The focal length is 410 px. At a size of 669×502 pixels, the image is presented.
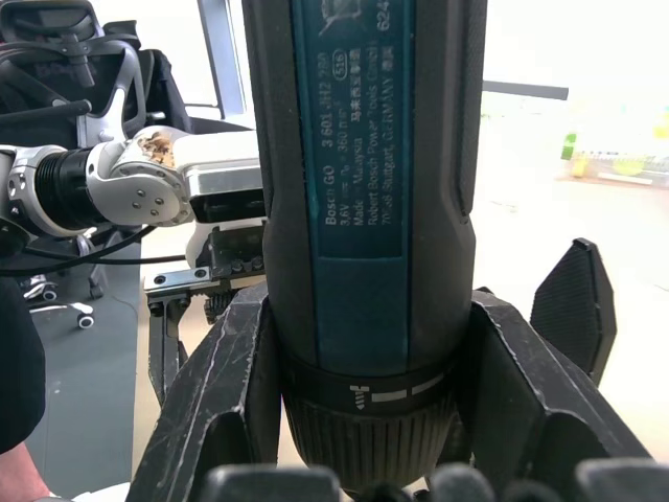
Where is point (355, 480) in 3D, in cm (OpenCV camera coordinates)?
(0.4, 4.6, 8.1)

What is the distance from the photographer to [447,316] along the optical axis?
0.223 ft

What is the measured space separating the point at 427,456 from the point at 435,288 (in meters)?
0.04

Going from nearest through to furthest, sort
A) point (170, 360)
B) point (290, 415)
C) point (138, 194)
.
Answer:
point (290, 415)
point (170, 360)
point (138, 194)

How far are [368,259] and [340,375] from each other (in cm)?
2.2

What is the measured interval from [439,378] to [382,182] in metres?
0.04

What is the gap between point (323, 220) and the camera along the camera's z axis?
2.44 inches

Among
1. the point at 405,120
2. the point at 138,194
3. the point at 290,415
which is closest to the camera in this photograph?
the point at 405,120

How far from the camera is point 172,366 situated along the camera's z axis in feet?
0.52

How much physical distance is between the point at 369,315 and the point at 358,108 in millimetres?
31

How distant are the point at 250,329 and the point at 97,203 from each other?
0.23 meters

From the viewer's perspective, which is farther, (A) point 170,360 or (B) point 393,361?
(A) point 170,360

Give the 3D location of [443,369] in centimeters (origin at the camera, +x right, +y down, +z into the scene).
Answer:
(2.0, 2.2, 7.4)

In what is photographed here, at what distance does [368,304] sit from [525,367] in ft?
0.08

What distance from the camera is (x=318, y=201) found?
6.1 cm

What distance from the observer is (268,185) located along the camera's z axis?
6.5 centimetres

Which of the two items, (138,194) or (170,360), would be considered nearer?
(170,360)

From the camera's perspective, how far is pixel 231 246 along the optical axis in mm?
192

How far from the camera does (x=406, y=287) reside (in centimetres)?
6.3

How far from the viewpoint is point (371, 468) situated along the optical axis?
7.9cm

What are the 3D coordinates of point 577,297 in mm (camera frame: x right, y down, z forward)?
(73, 15, 121)

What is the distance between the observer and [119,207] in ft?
0.84

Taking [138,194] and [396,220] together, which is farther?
[138,194]
